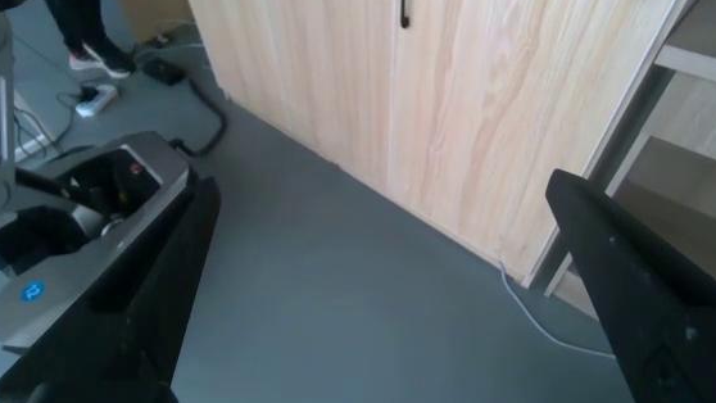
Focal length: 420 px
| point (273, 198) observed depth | 120.5 cm |
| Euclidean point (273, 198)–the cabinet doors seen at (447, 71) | 62.7 cm |
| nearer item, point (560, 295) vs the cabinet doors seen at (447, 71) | The cabinet doors seen at (447, 71) |
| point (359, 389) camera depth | 90.8 cm |
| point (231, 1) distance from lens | 107.7 cm |
